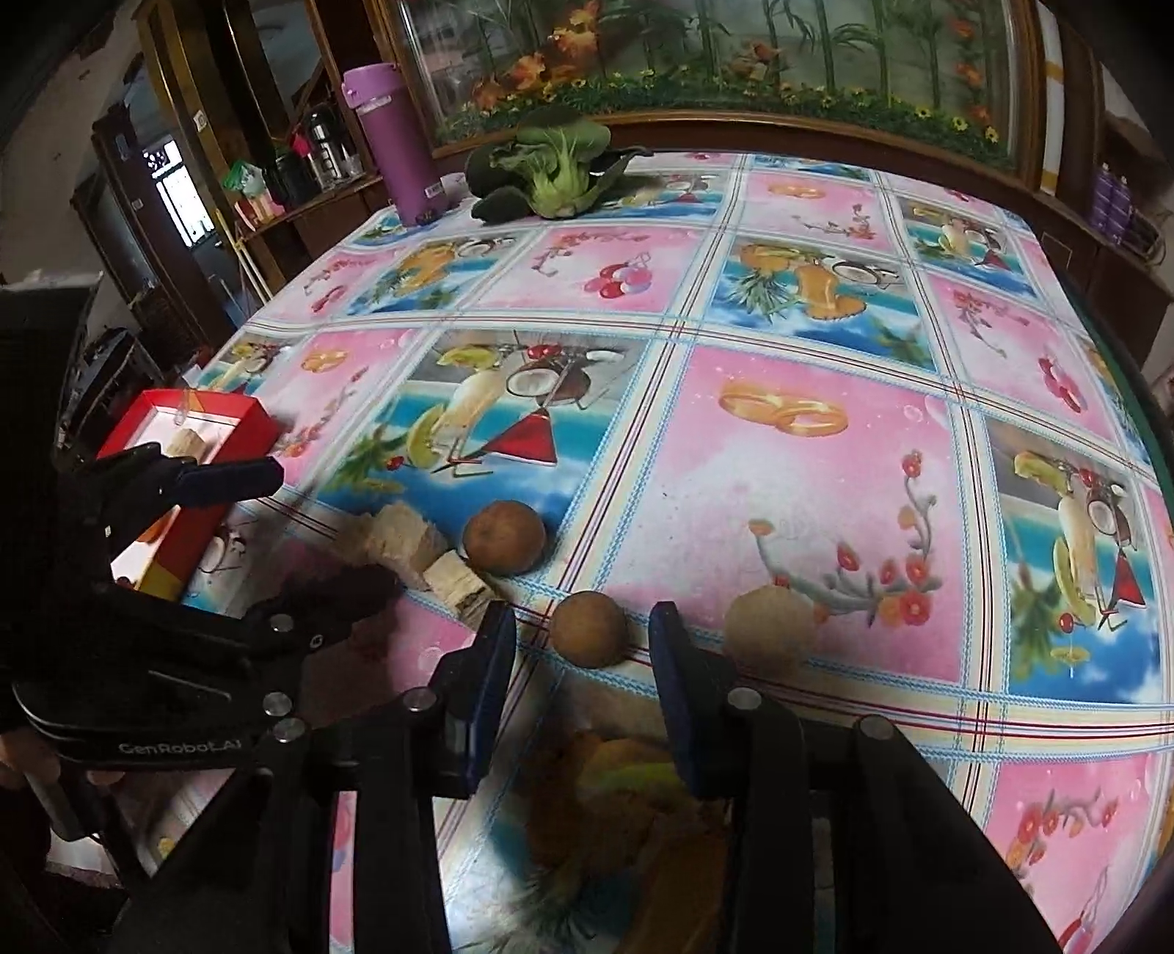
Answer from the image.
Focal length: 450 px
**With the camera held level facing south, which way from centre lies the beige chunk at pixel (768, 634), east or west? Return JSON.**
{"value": "west"}

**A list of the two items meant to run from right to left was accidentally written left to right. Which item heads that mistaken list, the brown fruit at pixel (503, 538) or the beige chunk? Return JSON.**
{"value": "the brown fruit"}

